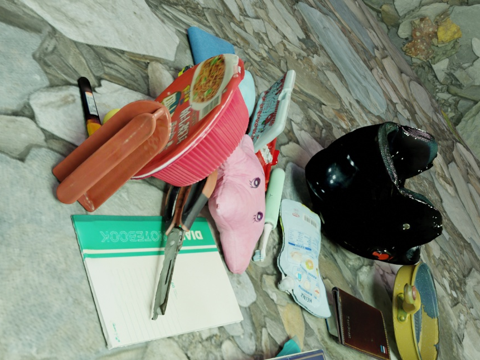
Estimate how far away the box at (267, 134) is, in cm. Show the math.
Edge pixels: (291, 70), (265, 189)
Actual size parallel to the image plane ≈ 20.7 cm
Apparent size = sqrt((291 - 265)^2 + (189 - 70)^2) = 122 px
Focal length ≈ 510 px
Depth = focal length * actual size / apparent size = 510 * 20.7 / 122 = 86.5 cm
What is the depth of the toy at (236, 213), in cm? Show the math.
Edge pixels: (242, 138), (241, 274)
Actual size parallel to the image plane ≈ 18.4 cm
Apparent size = sqrt((242 - 241)^2 + (274 - 138)^2) = 136 px
Depth = focal length * actual size / apparent size = 510 * 18.4 / 136 = 69.0 cm
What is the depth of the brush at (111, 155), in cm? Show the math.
Edge pixels: (59, 200), (165, 107)
Actual size parallel to the image plane ≈ 14.8 cm
Apparent size = sqrt((165 - 59)^2 + (200 - 107)^2) = 141 px
Depth = focal length * actual size / apparent size = 510 * 14.8 / 141 = 53.5 cm
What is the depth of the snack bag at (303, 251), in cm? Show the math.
Edge pixels: (293, 200), (305, 310)
Actual size parallel to the image plane ≈ 17.8 cm
Apparent size = sqrt((305 - 293)^2 + (310 - 200)^2) = 111 px
Depth = focal length * actual size / apparent size = 510 * 17.8 / 111 = 81.8 cm
